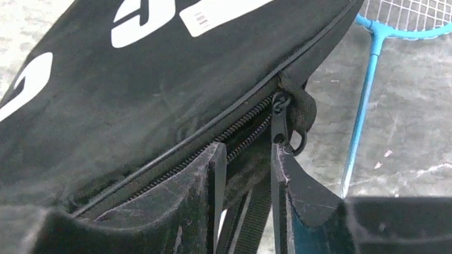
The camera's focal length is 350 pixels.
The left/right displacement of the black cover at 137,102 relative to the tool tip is 6.0 cm left.
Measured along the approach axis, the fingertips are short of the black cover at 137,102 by 4.0 cm.
